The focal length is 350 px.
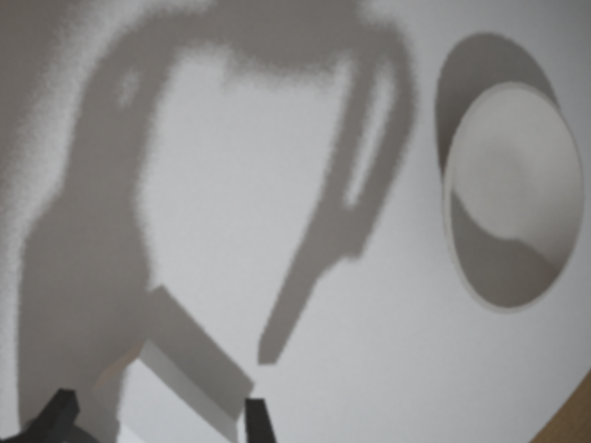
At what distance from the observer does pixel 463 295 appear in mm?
164

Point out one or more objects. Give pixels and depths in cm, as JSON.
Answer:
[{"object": "bowl", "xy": [511, 197], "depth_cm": 15.9}, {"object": "block", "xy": [167, 408], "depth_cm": 12.0}]

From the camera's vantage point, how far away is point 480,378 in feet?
0.581

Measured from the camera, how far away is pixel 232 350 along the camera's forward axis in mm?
142

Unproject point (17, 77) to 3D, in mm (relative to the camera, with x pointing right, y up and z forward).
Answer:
(-113, 66, 107)

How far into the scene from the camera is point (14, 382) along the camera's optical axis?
12.1 centimetres

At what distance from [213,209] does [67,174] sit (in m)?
0.062

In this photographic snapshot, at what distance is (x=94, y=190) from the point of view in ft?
0.399

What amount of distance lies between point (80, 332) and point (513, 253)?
8.38 inches

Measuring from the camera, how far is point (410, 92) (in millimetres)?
144

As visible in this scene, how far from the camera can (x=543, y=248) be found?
15.8 cm

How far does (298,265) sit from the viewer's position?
143 mm

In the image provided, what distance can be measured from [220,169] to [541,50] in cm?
19.9

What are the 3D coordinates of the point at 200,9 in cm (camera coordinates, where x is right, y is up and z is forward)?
(-3.4, 8.7, 12.2)

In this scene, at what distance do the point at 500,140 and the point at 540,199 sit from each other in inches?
1.63
